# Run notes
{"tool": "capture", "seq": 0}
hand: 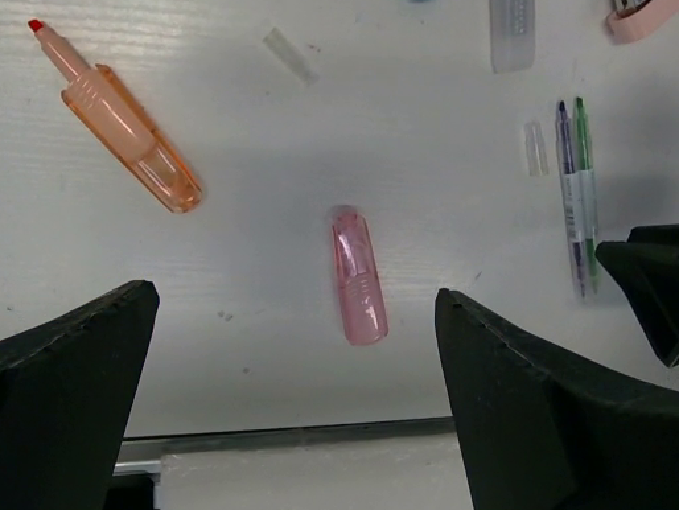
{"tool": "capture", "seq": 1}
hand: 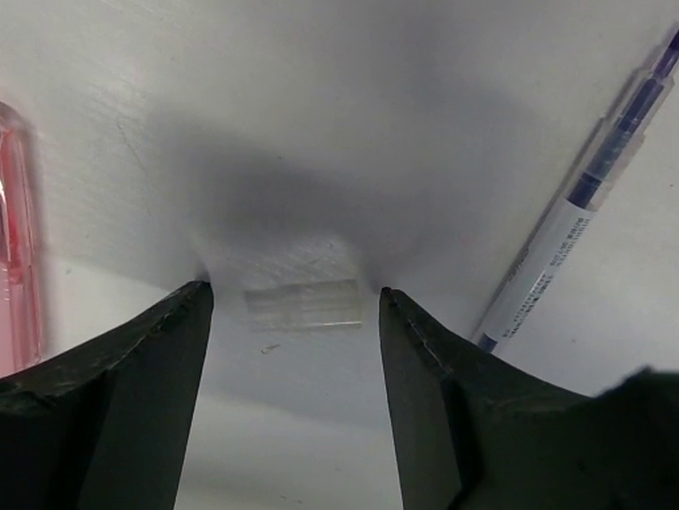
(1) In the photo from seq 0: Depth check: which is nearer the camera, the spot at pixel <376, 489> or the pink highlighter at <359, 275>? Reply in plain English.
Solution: In the depth comparison of the spot at pixel <376, 489> and the pink highlighter at <359, 275>, the closer one is the pink highlighter at <359, 275>.
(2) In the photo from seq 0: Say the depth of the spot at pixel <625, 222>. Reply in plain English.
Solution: The spot at pixel <625, 222> lies at roughly 36.3 cm from the camera.
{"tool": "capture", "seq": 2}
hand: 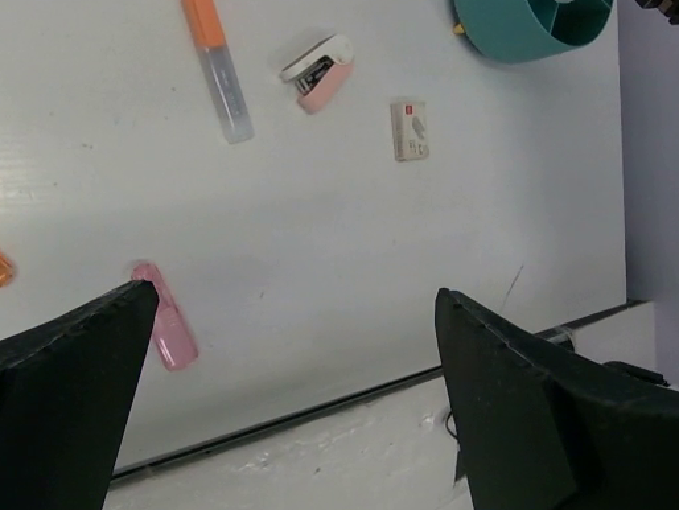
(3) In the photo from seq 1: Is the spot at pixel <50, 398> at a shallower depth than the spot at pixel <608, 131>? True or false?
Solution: True
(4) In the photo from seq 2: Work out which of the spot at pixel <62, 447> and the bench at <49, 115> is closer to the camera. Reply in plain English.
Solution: In the depth comparison of the spot at pixel <62, 447> and the bench at <49, 115>, the closer one is the spot at pixel <62, 447>.
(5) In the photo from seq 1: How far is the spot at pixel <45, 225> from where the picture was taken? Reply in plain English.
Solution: The distance from the camera to the spot at pixel <45, 225> is 13.2 cm.
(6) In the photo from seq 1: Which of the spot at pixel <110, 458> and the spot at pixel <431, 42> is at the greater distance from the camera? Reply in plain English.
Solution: Of the spot at pixel <110, 458> and the spot at pixel <431, 42>, the more remote from the camera is the spot at pixel <431, 42>.
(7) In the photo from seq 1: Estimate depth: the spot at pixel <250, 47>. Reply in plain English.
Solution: The distance between the camera and the spot at pixel <250, 47> comes out to 11.1 cm.
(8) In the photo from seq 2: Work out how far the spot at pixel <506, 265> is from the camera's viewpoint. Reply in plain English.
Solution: From the lens, the spot at pixel <506, 265> is about 60.1 cm away.
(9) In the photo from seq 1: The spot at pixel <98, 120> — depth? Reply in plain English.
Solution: The spot at pixel <98, 120> lies at roughly 11.7 cm from the camera.
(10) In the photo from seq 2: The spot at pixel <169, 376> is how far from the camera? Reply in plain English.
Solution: Measured from the camera, the spot at pixel <169, 376> is 40.0 cm away.
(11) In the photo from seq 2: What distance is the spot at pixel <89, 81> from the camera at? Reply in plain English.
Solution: The spot at pixel <89, 81> appears at a camera distance of 35.3 cm.
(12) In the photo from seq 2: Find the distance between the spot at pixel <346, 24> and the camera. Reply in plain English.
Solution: The photo places the spot at pixel <346, 24> at a depth of 46.4 cm.
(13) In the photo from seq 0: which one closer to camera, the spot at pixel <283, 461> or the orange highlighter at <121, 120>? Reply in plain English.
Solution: Out of the spot at pixel <283, 461> and the orange highlighter at <121, 120>, closest to the camera is the orange highlighter at <121, 120>.
